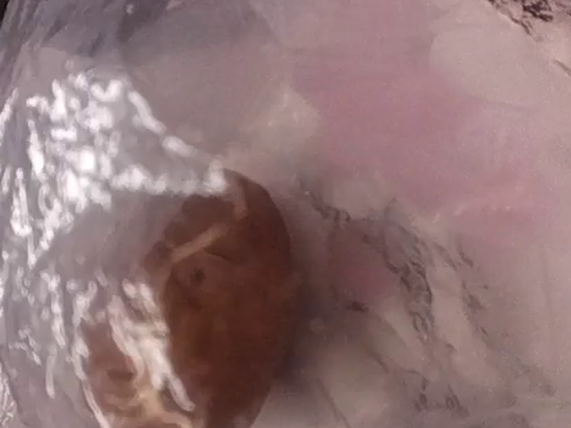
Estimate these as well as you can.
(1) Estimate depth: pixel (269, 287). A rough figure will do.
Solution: 14 cm
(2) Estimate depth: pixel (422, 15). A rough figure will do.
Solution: 15 cm
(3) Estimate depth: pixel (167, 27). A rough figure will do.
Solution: 18 cm
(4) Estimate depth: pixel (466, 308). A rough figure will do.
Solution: 12 cm
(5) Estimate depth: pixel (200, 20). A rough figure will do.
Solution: 18 cm
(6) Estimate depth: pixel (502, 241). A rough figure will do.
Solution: 11 cm
